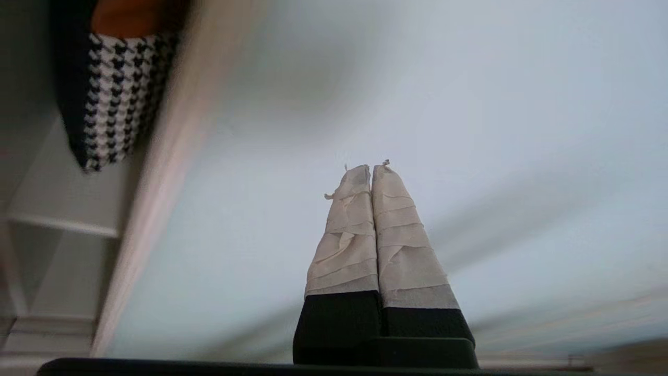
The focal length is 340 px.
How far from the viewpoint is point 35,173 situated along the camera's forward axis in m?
0.44

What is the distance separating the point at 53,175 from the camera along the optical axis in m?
0.45

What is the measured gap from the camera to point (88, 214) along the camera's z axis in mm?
455

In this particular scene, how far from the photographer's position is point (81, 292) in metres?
0.78

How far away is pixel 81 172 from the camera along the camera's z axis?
0.48 metres

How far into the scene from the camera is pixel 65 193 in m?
0.45

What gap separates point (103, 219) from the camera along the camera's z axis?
46.3cm
